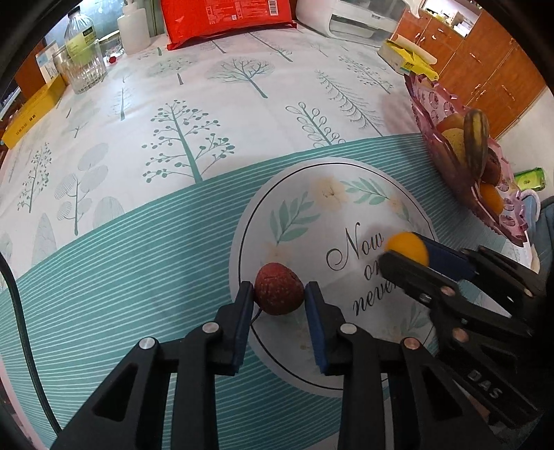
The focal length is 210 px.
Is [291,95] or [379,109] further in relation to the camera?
[379,109]

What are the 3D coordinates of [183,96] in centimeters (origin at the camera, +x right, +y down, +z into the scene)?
(-10.7, -16.0, 19.2)

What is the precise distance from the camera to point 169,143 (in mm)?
168

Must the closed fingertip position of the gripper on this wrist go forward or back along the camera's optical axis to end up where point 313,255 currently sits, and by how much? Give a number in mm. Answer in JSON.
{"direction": "forward", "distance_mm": 22}

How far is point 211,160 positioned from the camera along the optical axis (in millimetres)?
167

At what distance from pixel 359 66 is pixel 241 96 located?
10.51 inches

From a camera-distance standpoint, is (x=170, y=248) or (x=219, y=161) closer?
(x=170, y=248)

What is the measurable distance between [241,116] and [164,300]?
0.590ft

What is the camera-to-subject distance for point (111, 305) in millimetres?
117

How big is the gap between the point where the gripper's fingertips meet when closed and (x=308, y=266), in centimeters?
3.3

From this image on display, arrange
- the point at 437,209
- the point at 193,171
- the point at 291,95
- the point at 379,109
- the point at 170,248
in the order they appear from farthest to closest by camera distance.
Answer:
the point at 379,109
the point at 291,95
the point at 437,209
the point at 193,171
the point at 170,248

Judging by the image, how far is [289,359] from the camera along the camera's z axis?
12.6 cm

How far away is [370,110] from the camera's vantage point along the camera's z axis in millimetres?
228

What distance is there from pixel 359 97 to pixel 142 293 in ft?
1.094

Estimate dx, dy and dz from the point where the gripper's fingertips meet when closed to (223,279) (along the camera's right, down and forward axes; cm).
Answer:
(-3.5, -0.5, 0.8)

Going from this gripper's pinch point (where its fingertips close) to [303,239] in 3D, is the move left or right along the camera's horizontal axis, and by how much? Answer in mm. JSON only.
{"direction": "right", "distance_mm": 21}

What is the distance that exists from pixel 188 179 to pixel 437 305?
187 millimetres

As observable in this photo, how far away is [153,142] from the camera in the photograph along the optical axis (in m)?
0.166

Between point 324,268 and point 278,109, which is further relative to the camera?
point 278,109

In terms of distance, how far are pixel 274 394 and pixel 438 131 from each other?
0.827 ft

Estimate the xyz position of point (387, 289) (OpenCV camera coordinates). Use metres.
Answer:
(0.091, 0.044, 0.152)

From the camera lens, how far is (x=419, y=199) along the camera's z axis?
18.9 centimetres

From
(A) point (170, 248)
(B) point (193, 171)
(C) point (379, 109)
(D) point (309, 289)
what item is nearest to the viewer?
(D) point (309, 289)

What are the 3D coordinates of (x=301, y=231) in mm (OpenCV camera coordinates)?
(19, -2, 157)

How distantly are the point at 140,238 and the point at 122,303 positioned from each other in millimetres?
51

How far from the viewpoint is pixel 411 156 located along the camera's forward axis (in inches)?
8.29

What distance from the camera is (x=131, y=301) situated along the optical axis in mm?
122
